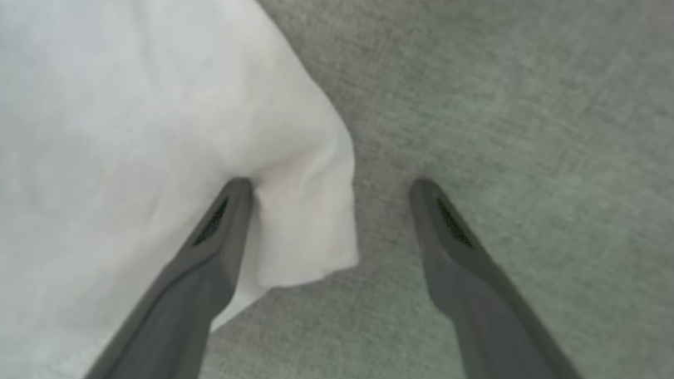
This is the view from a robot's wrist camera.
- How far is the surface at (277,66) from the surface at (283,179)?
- about 3 cm
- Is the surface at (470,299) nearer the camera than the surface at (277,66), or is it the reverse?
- the surface at (470,299)
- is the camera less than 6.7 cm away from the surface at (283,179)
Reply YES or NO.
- NO
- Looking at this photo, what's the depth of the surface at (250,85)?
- about 9 cm
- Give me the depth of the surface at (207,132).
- about 10 cm
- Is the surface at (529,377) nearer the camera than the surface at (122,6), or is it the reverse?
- the surface at (529,377)
